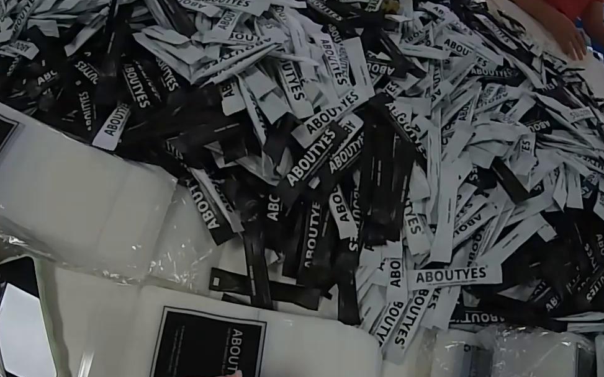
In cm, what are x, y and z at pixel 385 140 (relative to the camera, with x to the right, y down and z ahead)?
(10.2, -5.9, 45.7)

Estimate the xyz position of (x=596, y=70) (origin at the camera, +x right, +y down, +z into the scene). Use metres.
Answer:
(0.874, -0.372, 0.838)

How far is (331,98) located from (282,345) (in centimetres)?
27.7

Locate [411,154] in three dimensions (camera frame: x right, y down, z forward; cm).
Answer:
(13.1, -4.2, 44.5)

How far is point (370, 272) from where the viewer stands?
0.42 metres

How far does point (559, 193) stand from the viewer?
417mm

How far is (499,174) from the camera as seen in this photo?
1.440 feet

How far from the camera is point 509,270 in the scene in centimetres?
39.3

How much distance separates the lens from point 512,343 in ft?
1.17

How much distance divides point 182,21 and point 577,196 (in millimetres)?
568

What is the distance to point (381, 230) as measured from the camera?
0.42 m

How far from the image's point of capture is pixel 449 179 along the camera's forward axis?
1.432 feet

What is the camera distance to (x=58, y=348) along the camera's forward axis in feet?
1.04

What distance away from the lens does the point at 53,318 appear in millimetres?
330
